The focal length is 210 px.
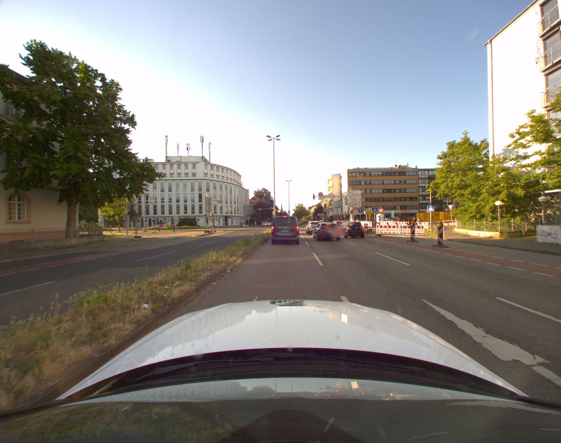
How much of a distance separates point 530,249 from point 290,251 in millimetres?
12095

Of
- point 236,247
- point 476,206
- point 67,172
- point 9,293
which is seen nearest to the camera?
point 9,293

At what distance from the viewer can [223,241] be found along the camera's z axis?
671 inches

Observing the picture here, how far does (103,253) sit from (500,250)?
21605mm

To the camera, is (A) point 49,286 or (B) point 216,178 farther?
(B) point 216,178

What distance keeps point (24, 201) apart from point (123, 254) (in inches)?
544

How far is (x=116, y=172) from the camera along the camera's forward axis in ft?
66.3

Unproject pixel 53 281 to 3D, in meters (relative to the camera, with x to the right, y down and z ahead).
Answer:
(-6.55, 1.71, 5.95)

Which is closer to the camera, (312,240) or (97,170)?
(312,240)

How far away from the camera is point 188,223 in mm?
64540

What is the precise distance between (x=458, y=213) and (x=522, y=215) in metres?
4.37

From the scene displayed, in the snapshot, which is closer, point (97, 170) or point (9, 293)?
point (9, 293)

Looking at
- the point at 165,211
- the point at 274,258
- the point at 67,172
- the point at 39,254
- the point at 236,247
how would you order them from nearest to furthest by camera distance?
the point at 274,258 → the point at 236,247 → the point at 39,254 → the point at 67,172 → the point at 165,211

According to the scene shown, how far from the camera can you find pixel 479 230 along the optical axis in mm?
17332

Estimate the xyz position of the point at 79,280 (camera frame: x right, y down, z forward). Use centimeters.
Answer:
(-578, 166, 591)

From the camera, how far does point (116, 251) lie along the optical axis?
44.4ft

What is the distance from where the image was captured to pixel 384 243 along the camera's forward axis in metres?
14.3

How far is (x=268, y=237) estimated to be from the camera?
719 inches

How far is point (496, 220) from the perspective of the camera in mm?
17102

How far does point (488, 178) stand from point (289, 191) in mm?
51332

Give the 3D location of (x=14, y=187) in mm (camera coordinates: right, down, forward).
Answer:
(-18403, -2228, 14298)

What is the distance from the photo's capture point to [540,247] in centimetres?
1095

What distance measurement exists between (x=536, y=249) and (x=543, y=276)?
7519 mm
